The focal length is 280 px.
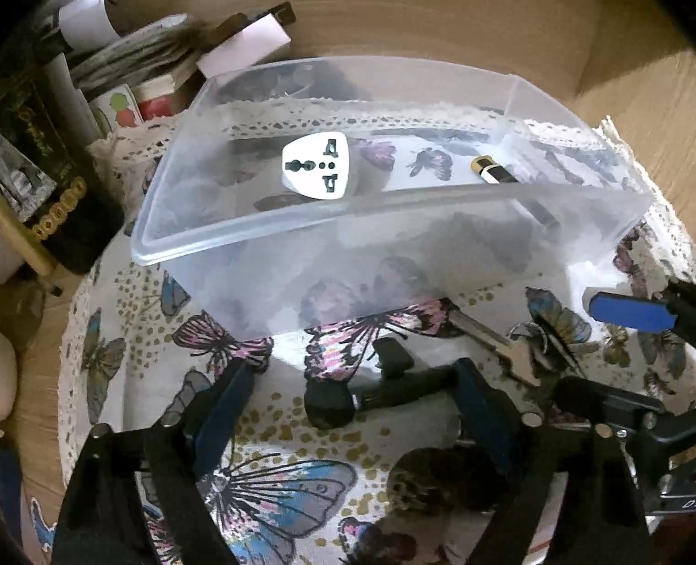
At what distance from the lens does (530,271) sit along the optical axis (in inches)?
5.43

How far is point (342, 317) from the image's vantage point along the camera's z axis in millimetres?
122

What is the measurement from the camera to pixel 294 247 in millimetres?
73

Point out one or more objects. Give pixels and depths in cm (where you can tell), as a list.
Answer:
- dark wine bottle [35, 174]
- white plug adapter [316, 168]: 13.6 cm
- clear plastic bin [269, 229]
- silver key [494, 346]: 12.2 cm

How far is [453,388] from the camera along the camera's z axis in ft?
0.351

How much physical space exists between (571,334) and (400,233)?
13.2 cm

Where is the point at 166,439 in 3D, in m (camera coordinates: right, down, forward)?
(-0.051, 0.044, 0.058)

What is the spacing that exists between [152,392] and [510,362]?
0.573 feet

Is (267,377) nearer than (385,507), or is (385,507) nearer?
(385,507)

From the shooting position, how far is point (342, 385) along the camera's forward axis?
10.8cm

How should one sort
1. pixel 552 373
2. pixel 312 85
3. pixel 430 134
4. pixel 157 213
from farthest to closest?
pixel 430 134, pixel 312 85, pixel 552 373, pixel 157 213

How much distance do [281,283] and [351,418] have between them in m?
0.056

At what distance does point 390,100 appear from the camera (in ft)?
0.656

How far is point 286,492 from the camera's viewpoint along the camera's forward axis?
0.286ft

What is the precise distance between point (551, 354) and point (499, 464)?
0.289 ft

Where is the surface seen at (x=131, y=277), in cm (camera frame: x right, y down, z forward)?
(-13.2, -0.4, 13.5)

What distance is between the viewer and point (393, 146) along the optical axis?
0.204m

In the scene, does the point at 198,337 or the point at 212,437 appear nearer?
the point at 212,437
